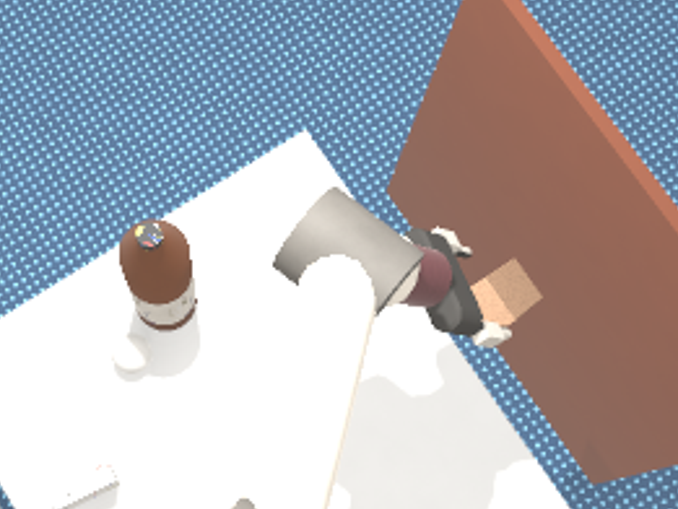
Q1. Distance from the box at pixel <505, 294> to the bottle at pixel <159, 273>? Reply in plain English.
A1. The straight-line distance between the bottle at pixel <159, 273> and the box at pixel <505, 294> is 0.41 metres.

Q2. In the actual world, the spot at pixel <154, 318> is how far from the spot at pixel <79, 486>? Reply in plain English.
A2. The spot at pixel <154, 318> and the spot at pixel <79, 486> are 0.25 metres apart.

Q3. Of the bottle at pixel <159, 273> and the spot at pixel <642, 380>, which sits deeper in the scene? Reply in plain English.
A3. Of the bottle at pixel <159, 273> and the spot at pixel <642, 380>, the one with the larger depth is the spot at pixel <642, 380>.

Q4. Tell me how far into the scene the box at pixel <505, 294> sits, measured from the camera. Reply in plain English.
A4. In camera coordinates, the box at pixel <505, 294> has a depth of 1.33 metres.

Q5. Along the viewing direction, how far away is the spot at pixel <445, 455>? Reply in plain English.
A5. Seen from the camera, the spot at pixel <445, 455> lies at a depth of 1.49 metres.

Q6. I'm trying to figure out how much farther back the spot at pixel <175, 190> is than the spot at pixel <79, 486>. Any idea? Reply in plain English.
A6. Relative to the camera, the spot at pixel <175, 190> is deeper than the spot at pixel <79, 486> by 0.91 metres.

Q7. Need depth of the spot at pixel <154, 318> from the camera. Reply in plain English.
A7. Measured from the camera, the spot at pixel <154, 318> is 1.43 metres away.

Q8. If you measured straight from the spot at pixel <385, 235> to the spot at pixel <190, 297> with a ruler, what would you get? Reply in plain English.
A8. The Euclidean distance from the spot at pixel <385, 235> to the spot at pixel <190, 297> measures 0.42 metres.

